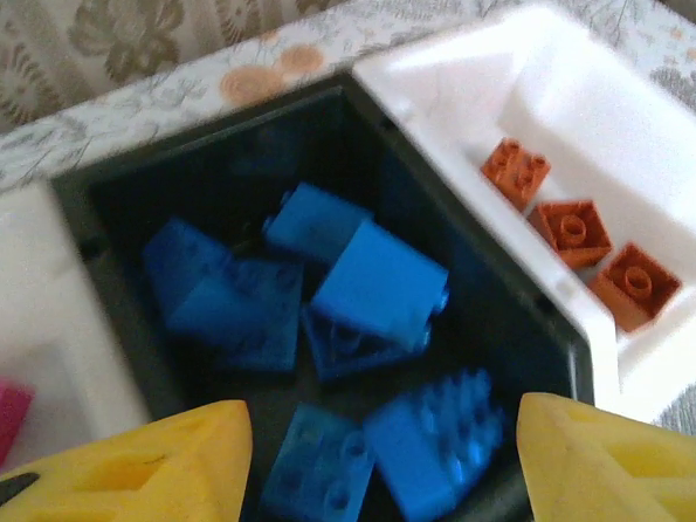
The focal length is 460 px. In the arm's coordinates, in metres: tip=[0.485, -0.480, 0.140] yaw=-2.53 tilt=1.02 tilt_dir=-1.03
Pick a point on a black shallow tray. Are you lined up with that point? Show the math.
Black shallow tray: pixel (80, 207)
Going straight down, the gripper lands at: (361, 466)
Offset right in the picture ≈ -0.093 m
Offset up in the picture ≈ 0.070 m
Picture right, in the arm's axes = (cos(yaw), sin(yaw)) = (cos(-2.53), sin(-2.53)) = (-0.819, -0.574)
Picture up, in the arm's axes = (-sin(yaw), cos(yaw)) = (0.574, -0.819)
Move = offset right · picture right + offset up · picture up = -0.093 · (-0.819, -0.574) + 0.070 · (0.574, -0.819) = (0.116, -0.004) m
Target = tip + move = (0.485, -0.480) + (0.116, -0.004) = (0.601, -0.484) m
Length of the move = √(0.116² + (-0.004)²) = 0.116 m
Lined up (within 0.02 m)? 0.116 ≥ 0.02, so no
